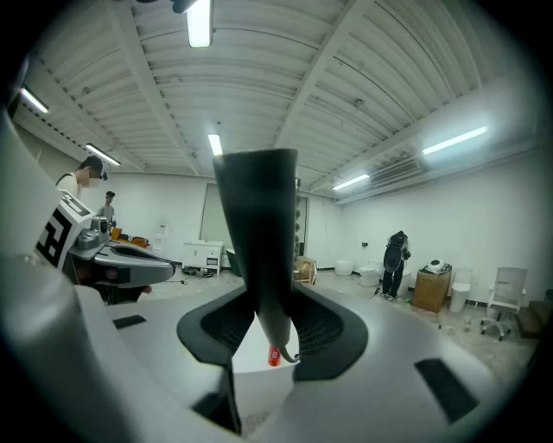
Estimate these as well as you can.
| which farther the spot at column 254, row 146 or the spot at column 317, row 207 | the spot at column 317, row 207 |
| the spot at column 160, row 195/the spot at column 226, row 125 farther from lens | the spot at column 160, row 195 |
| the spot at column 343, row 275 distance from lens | 383 cm |
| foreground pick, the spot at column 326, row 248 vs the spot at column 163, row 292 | the spot at column 163, row 292 |
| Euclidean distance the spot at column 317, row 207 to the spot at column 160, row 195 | 543 cm |
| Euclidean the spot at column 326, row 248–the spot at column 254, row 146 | 405 cm |
